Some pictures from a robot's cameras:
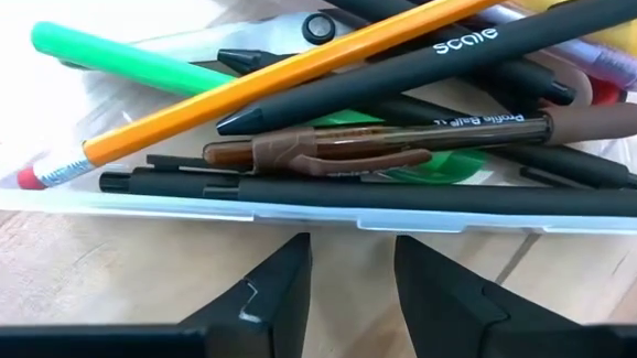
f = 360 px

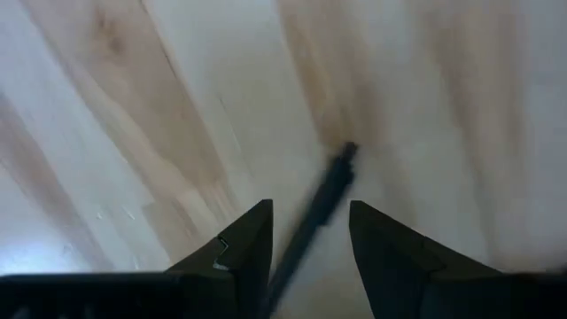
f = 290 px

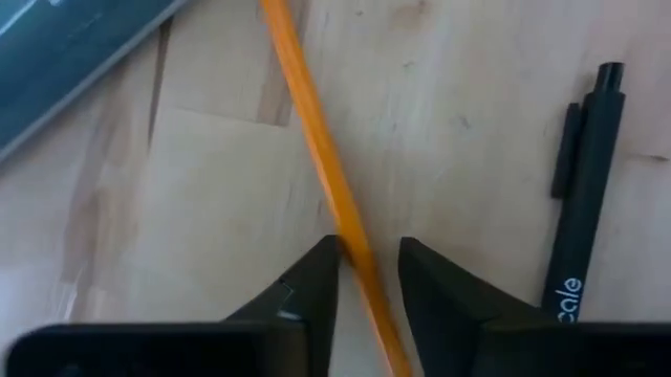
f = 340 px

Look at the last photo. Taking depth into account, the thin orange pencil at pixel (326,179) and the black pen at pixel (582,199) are 64 mm apart.
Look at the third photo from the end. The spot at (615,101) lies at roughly 105 mm from the camera.
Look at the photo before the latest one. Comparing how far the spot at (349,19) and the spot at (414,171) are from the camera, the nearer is the spot at (349,19).
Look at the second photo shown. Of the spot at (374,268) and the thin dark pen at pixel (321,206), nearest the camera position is the spot at (374,268).
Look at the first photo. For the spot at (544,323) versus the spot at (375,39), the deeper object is the spot at (375,39).
